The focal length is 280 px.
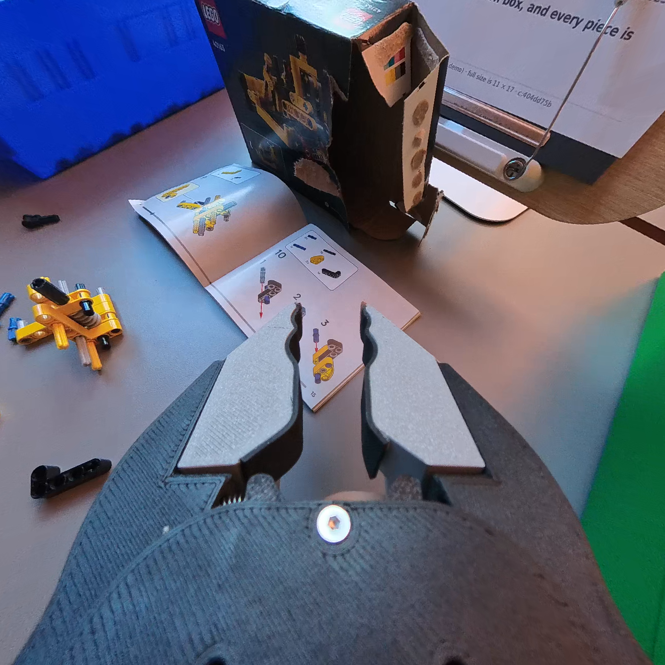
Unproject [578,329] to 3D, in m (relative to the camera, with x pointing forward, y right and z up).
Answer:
(0.197, 0.174, 0.002)

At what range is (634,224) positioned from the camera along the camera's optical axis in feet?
0.82

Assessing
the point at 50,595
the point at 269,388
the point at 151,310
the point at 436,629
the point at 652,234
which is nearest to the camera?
the point at 436,629

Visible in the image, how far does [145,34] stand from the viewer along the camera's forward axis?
0.26 metres

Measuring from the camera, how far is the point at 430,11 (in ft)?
0.58

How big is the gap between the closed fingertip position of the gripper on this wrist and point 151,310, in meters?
0.13

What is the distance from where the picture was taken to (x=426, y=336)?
0.627 ft

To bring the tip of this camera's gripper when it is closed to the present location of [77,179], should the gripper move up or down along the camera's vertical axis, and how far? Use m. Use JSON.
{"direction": "up", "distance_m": 0.129}

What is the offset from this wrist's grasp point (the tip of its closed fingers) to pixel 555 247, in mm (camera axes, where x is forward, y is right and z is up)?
(82, 188, 57)

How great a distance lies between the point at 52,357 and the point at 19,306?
0.06 meters

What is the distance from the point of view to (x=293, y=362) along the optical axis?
9.5 cm

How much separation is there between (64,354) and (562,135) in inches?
12.90

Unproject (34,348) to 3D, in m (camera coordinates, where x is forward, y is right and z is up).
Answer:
(0.179, -0.191, -0.011)

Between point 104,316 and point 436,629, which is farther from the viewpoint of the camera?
point 104,316

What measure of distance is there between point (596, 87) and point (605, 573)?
0.23 metres

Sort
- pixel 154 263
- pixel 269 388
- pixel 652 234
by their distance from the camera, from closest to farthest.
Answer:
pixel 269 388
pixel 154 263
pixel 652 234

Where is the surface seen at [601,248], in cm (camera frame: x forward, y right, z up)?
(23.5, 22.7, 7.1)

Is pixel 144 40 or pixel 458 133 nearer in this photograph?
pixel 458 133

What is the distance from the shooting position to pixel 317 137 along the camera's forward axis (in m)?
0.19

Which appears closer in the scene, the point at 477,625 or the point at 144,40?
the point at 477,625

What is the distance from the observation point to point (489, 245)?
0.768 feet

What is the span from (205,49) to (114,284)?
0.957 feet

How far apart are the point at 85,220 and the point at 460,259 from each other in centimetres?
31.3

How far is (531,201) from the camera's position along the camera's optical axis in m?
0.18

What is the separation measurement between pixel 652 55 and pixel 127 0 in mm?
368

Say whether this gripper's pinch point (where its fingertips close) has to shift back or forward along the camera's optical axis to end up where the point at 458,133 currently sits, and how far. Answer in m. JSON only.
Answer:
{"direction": "forward", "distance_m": 0.021}

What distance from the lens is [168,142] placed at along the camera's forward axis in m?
0.29
